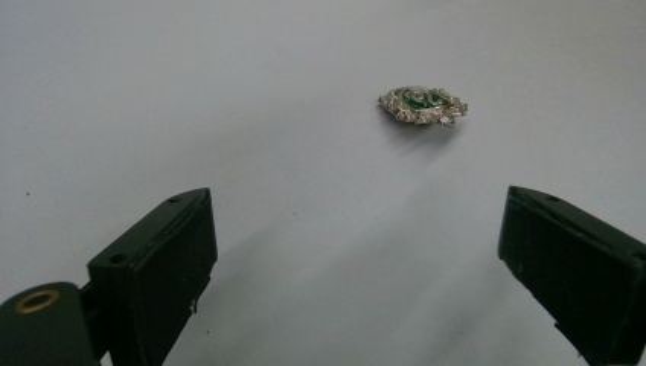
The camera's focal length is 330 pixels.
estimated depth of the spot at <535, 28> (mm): 197
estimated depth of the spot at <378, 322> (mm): 106
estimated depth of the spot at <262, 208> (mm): 125
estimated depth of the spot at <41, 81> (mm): 152
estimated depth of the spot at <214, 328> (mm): 102
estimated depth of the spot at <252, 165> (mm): 134
